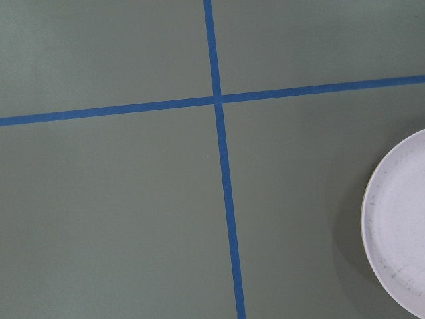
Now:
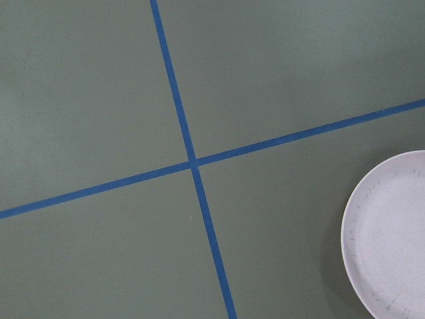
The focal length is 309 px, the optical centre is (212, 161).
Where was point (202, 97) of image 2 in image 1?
[239, 26]
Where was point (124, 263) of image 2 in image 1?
[131, 192]
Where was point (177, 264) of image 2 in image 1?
[186, 201]
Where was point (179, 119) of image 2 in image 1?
[209, 47]
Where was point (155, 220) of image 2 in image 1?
[169, 153]
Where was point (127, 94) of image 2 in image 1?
[155, 9]
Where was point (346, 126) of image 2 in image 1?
[389, 85]
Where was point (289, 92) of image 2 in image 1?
[335, 37]
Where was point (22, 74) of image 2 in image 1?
out of view
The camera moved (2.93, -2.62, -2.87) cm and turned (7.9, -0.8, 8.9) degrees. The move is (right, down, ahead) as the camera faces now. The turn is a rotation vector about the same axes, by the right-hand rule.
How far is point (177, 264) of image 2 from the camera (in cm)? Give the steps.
Match in image 1: (186, 201)
Lens distortion: small
With the camera's turn undone = (186, 201) rotated by (-7.9, 0.8, -8.9) degrees = (200, 249)
Shift in x = 200 - 177 = 23 px
Pixels from centre = 200 - 212 = -12 px
Depth = (focal length * move right - pixels from centre * move ahead) / shift = (309 * 2.93 - (-12) * (-2.87)) / 23 = (905.37 - 34.44) / 23 = 870.93 / 23 = 37.9 cm
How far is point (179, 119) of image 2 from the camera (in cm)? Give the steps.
Match in image 1: (209, 47)
Lens distortion: small
With the camera's turn undone = (209, 47) rotated by (-7.9, 0.8, -8.9) degrees = (200, 95)
Shift in y = 95 - 119 = -24 px
Pixels from centre = 95 - 161 = -66 px
Depth = (focal length * move down - pixels from centre * move ahead) / shift = (309 * (-2.62) - (-66) * (-2.87)) / (-24) = (-809.58 - 189.42) / (-24) = -999 / (-24) = 41.6 cm
